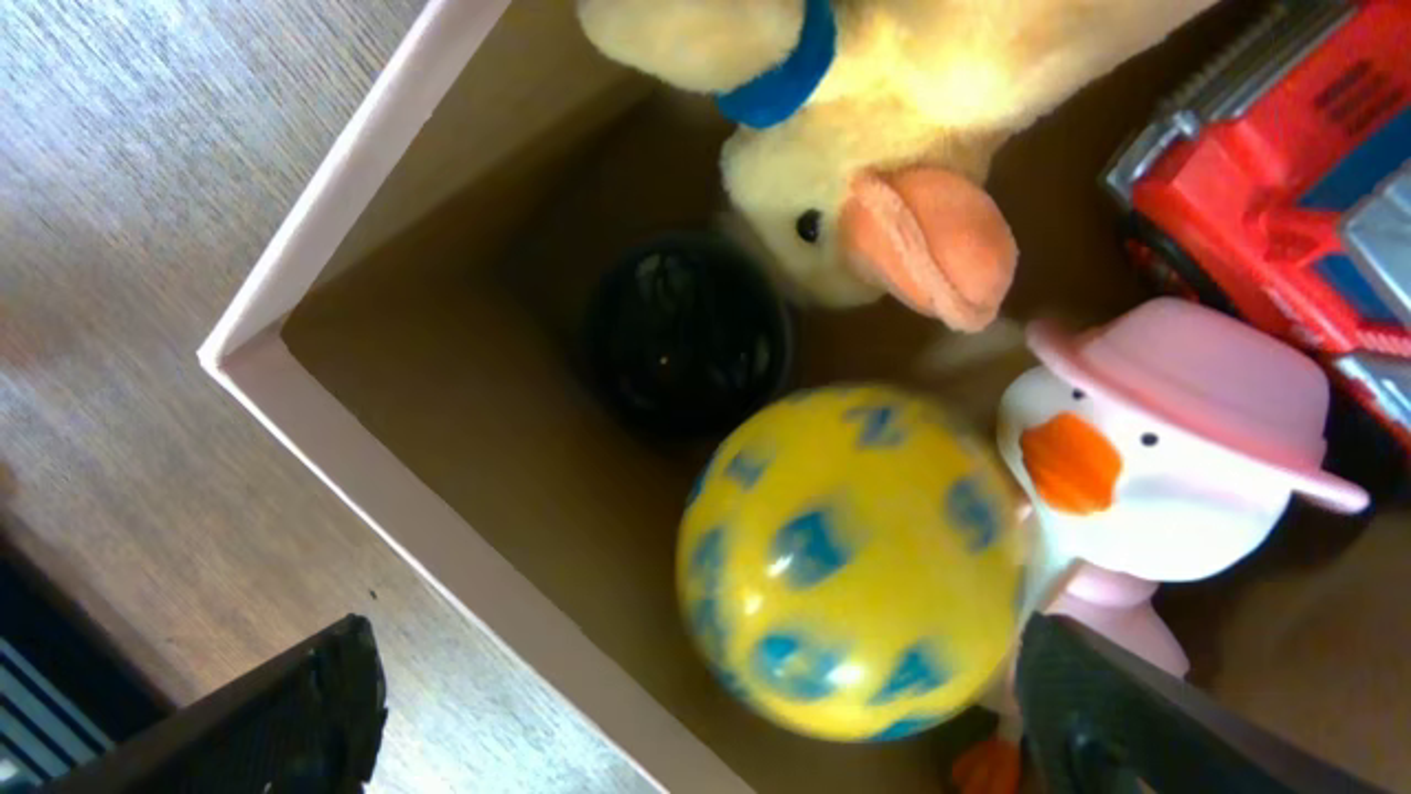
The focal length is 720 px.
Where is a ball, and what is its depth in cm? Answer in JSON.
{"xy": [849, 550], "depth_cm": 12.1}
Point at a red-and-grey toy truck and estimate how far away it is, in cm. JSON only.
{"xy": [1262, 177], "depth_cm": 12.1}
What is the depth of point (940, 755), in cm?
17.4
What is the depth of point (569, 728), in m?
0.254
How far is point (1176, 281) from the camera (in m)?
0.147
